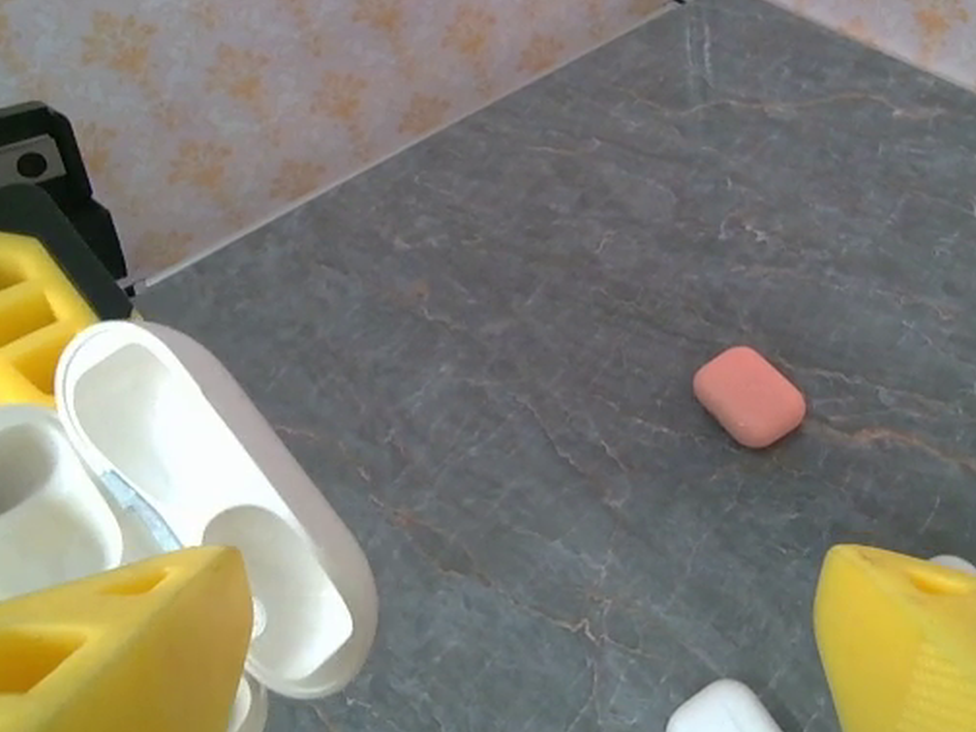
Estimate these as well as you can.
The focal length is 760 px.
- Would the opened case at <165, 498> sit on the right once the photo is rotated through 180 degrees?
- Yes.
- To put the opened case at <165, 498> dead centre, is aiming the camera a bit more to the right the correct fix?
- No.
